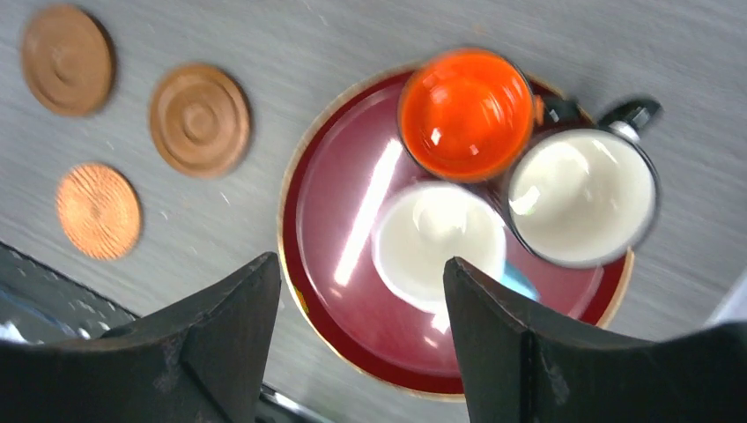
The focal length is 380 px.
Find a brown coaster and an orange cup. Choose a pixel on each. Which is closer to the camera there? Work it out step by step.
Brown coaster: pixel (198, 103), depth: about 37.1 cm
Orange cup: pixel (473, 110), depth: about 25.7 cm
Comparison: 25.7 < 37.1
Answer: orange cup
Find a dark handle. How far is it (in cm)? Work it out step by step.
Position in the image: (561, 110)
Opposite edges: (541, 110), (579, 110)
Span in pixels = 579 - 541 = 38 px
Real span: about 2.7 cm
Distance = focal length * real span / span in pixels = 380 * 2.7 / 38 = 27.0 cm
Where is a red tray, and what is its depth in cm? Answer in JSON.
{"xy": [351, 167], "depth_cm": 35.9}
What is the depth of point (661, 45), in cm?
29.9
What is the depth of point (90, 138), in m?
0.409
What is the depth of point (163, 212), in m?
0.408
